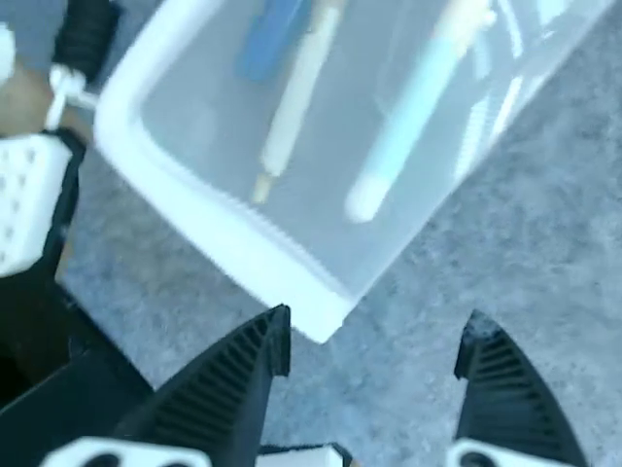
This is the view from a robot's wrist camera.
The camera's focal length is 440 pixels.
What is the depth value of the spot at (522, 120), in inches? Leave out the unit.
6.9

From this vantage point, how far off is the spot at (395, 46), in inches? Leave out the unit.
6.8

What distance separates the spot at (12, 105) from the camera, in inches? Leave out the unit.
6.8

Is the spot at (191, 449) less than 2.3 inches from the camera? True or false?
false

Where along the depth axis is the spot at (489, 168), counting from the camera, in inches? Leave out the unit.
7.0

